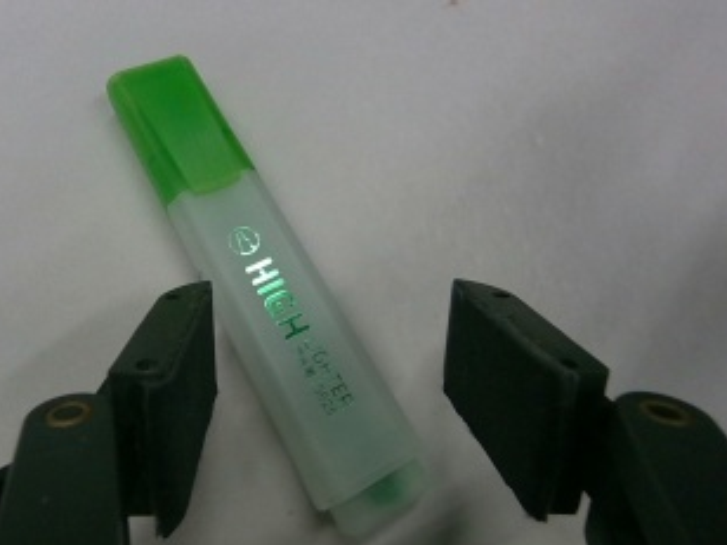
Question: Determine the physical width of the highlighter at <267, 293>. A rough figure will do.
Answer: 2 cm

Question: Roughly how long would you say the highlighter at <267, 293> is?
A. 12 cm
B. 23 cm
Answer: A.

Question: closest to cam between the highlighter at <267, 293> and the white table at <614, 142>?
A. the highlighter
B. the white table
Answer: A.

